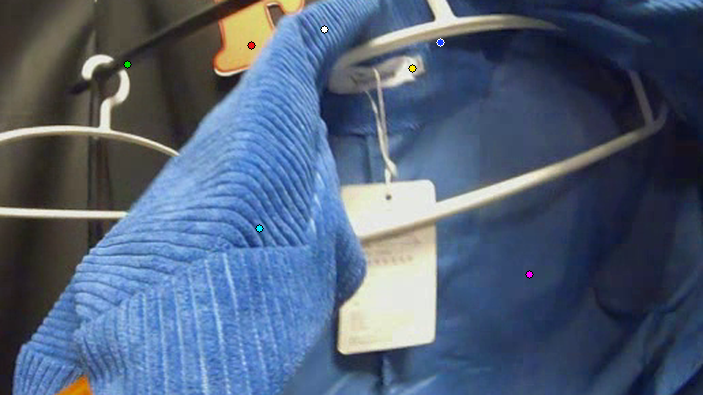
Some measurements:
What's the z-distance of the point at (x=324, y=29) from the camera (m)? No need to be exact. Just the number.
0.18
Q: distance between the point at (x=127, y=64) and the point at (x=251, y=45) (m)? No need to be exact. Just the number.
0.46
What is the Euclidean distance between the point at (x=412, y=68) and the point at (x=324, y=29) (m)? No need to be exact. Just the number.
0.06
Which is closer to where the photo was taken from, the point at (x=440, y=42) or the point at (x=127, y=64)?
point at (x=440, y=42)
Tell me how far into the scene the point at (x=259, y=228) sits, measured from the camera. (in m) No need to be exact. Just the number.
0.11
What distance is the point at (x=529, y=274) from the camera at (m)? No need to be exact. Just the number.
0.23
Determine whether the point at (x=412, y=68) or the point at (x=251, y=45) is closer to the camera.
point at (x=412, y=68)
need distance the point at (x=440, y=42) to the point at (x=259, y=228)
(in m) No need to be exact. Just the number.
0.17
